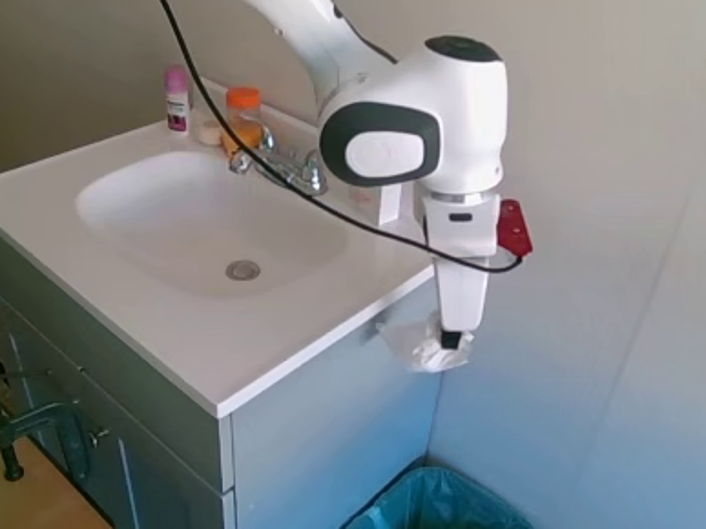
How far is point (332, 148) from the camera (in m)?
0.640
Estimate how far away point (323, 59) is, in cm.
71.4
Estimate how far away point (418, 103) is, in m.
0.628
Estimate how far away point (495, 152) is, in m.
0.664
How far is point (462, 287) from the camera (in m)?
0.667
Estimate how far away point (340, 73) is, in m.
0.692
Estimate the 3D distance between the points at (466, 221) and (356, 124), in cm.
13.8
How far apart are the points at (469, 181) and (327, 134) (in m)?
0.141
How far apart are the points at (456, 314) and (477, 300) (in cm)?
2.4
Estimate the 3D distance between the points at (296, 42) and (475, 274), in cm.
28.2
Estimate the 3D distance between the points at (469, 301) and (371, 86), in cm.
21.7
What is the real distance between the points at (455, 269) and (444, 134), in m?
0.124
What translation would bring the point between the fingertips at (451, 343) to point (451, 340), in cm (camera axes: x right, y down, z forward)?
-0.3, -0.6, -1.5
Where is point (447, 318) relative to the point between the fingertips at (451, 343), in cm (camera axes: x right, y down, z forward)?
-3.1, -3.8, -14.4
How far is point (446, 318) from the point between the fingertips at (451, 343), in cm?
15.2
